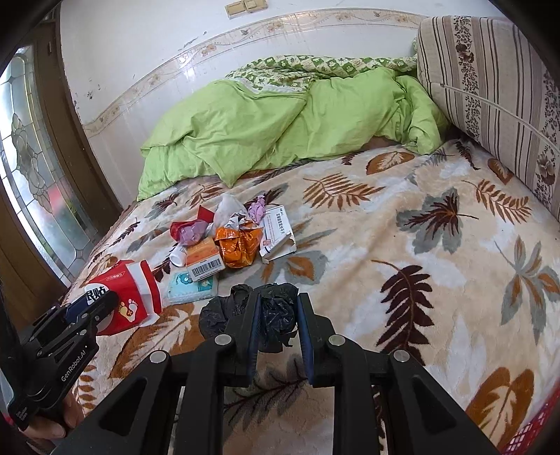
Q: Compared with 20 millimetres, is the orange foil wrapper wider?
A: Yes
Q: In camera terms, the target is the orange foil wrapper near [238, 245]: what left/right, up/down and forward/back move should the white carton near [279, 240] make to get there? Give it in mm. Roughly is fine. Positive means right and up and forward.
A: (-54, -6, 5)
